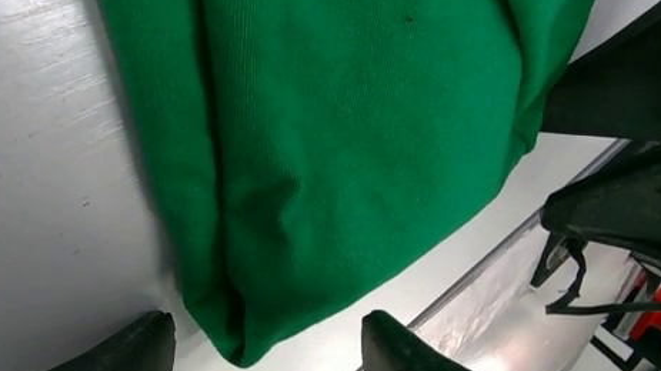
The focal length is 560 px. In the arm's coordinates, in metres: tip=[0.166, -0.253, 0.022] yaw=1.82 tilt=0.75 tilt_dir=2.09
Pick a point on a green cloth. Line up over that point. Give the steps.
Green cloth: pixel (339, 66)
Where the gripper would land: (261, 312)
Gap right in the picture ≈ 0.022 m
Gap up in the picture ≈ 0.062 m
Picture right, in the arm's axes = (cos(yaw), sin(yaw)) = (cos(1.82), sin(1.82)) = (-0.247, 0.969)
Picture up, in the arm's axes = (-sin(yaw), cos(yaw)) = (-0.969, -0.247)
Move = gap right × picture right + gap up × picture up = 0.022 × (-0.247, 0.969) + 0.062 × (-0.969, -0.247) = (-0.066, 0.006) m
Goal = tip + move = (0.166, -0.253) + (-0.066, 0.006) = (0.100, -0.247) m
Length of the move = √((-0.066)² + 0.006²) = 0.066 m
Lined up already (within 0.02 m)? 0.066 ≥ 0.02, so no
